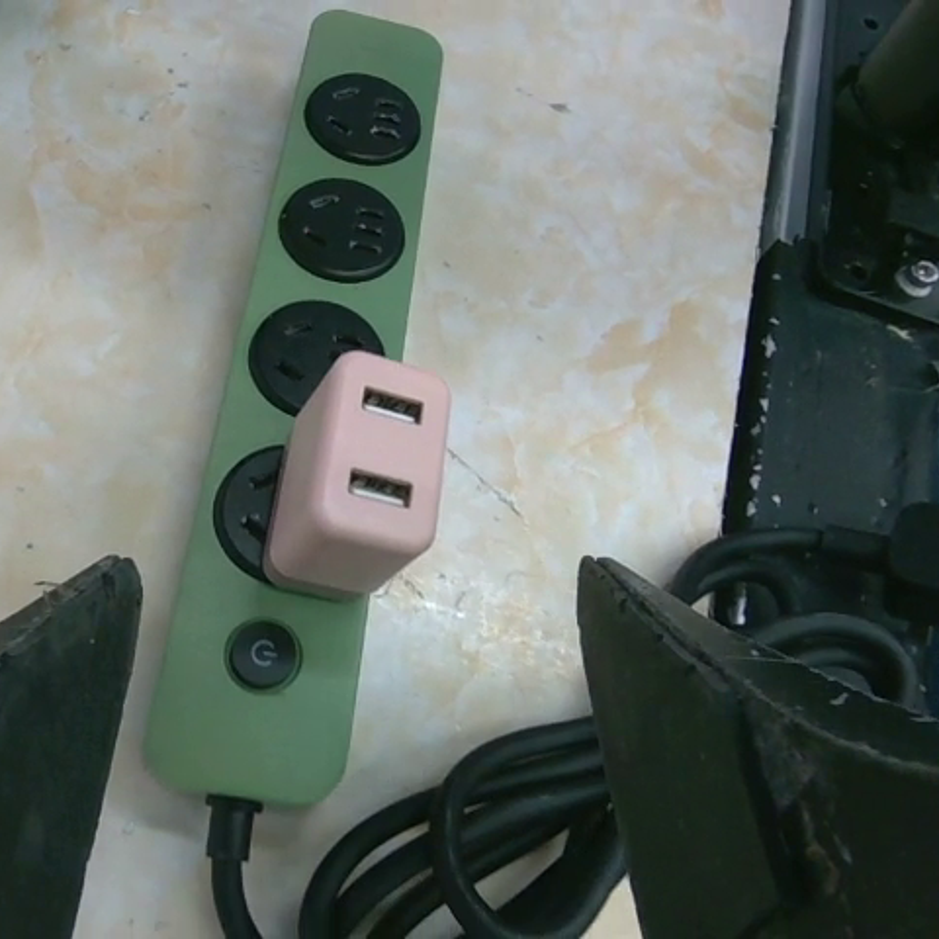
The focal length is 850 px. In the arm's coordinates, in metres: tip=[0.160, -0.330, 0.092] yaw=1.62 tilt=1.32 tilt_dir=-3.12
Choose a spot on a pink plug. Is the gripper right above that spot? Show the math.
Pink plug: pixel (357, 503)
Where the gripper would land: (330, 652)
Gap right in the picture ≈ 0.001 m
Gap up in the picture ≈ 0.016 m
Picture right, in the arm's axes = (cos(yaw), sin(yaw)) = (cos(1.62), sin(1.62)) = (-0.049, 0.999)
Picture up, in the arm's axes = (-sin(yaw), cos(yaw)) = (-0.999, -0.049)
Move = gap right * picture right + gap up * picture up = 0.001 * (-0.049, 0.999) + 0.016 * (-0.999, -0.049) = (-0.016, 0.000) m
Goal = tip + move = (0.160, -0.330) + (-0.016, 0.000) = (0.144, -0.330) m
Distance to move = sqrt((-0.016)^2 + 0.000^2) = 0.016 m
Lined up (within 0.02 m)? 0.016 < 0.02, so yes
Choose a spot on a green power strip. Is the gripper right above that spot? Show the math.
Green power strip: pixel (247, 738)
Where the gripper would land: (330, 652)
Gap right in the picture ≈ -0.018 m
Gap up in the picture ≈ -0.019 m
Picture right, in the arm's axes = (cos(yaw), sin(yaw)) = (cos(1.62), sin(1.62)) = (-0.049, 0.999)
Picture up, in the arm's axes = (-sin(yaw), cos(yaw)) = (-0.999, -0.049)
Move = gap right * picture right + gap up * picture up = -0.018 * (-0.049, 0.999) + (-0.019) * (-0.999, -0.049) = (0.020, -0.017) m
Goal = tip + move = (0.160, -0.330) + (0.020, -0.017) = (0.180, -0.347) m
Distance to move = sqrt(0.020^2 + (-0.017)^2) = 0.026 m
Lined up (within 0.02 m)? 0.026 >= 0.02, so no
